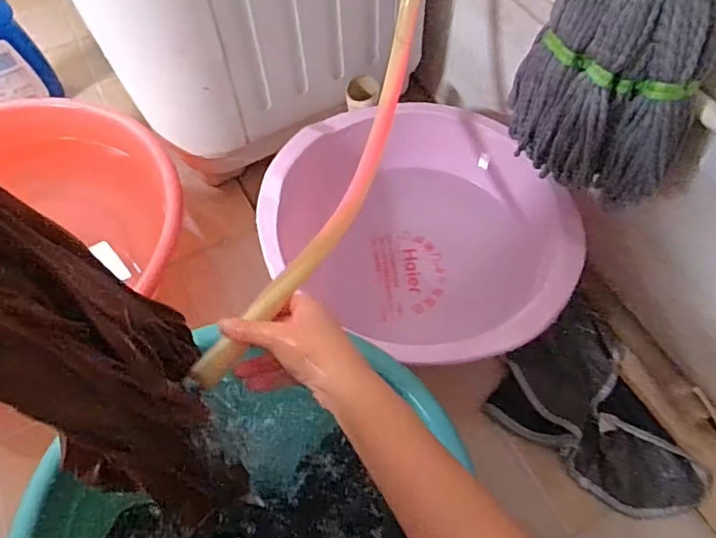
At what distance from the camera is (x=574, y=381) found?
710 mm

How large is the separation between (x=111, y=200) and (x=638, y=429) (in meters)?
0.85

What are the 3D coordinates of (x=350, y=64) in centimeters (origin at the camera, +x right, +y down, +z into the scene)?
(-1.1, -29.7, 80.0)

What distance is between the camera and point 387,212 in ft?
2.79

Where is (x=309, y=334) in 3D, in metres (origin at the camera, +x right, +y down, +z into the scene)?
(-0.035, 0.048, 0.405)

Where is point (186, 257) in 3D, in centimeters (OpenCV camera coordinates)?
(-28.4, -1.8, 91.1)

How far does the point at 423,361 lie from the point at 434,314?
0.450 ft

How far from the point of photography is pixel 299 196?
72.1 centimetres

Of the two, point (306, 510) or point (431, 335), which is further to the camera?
point (431, 335)

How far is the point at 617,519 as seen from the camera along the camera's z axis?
0.66 m

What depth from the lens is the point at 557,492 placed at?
2.207ft

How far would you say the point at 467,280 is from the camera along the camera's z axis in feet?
2.60

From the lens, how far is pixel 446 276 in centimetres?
80.5

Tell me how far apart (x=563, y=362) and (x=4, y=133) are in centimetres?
91.7

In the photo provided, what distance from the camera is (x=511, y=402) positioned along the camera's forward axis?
0.73 metres

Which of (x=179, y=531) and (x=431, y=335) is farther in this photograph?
(x=431, y=335)

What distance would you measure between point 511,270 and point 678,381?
259mm

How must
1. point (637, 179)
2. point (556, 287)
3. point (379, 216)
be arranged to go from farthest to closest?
point (379, 216)
point (556, 287)
point (637, 179)

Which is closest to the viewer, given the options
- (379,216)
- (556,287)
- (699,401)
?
(556,287)

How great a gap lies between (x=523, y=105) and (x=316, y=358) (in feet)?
1.22

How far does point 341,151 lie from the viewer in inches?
29.63

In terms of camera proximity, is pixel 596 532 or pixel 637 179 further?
pixel 596 532

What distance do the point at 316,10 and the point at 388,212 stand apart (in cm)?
30.2
